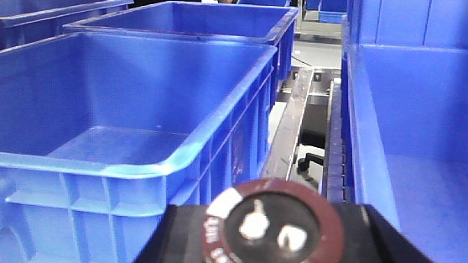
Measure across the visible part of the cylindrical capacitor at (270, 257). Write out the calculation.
Physical size: about 2.7 cm
Endpoints: (204, 257), (340, 257)
Size in the image = 340 - 204 = 136 px
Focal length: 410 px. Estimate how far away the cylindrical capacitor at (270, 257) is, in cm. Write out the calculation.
Depth = focal length * physical size / size in the image = 410 * 2.7 / 136 = 8.1 cm
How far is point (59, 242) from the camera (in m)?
0.263
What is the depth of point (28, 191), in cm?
24.9
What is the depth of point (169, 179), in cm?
24.3
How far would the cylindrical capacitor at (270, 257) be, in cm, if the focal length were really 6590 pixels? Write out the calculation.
Depth = focal length * physical size / size in the image = 6590 * 2.7 / 136 = 130.8 cm
